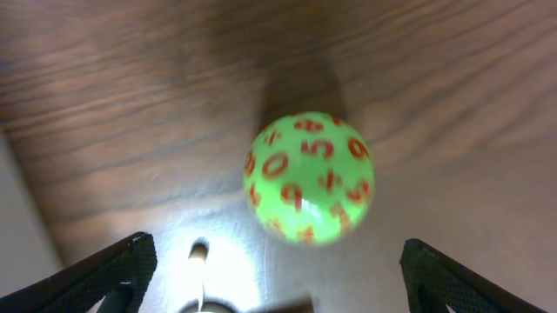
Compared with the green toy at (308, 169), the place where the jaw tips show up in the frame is lower.
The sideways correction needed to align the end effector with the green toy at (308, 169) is 1.3 centimeters right.
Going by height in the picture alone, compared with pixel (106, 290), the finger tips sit higher.
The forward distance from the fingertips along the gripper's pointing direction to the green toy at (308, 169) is 3.3 centimeters.
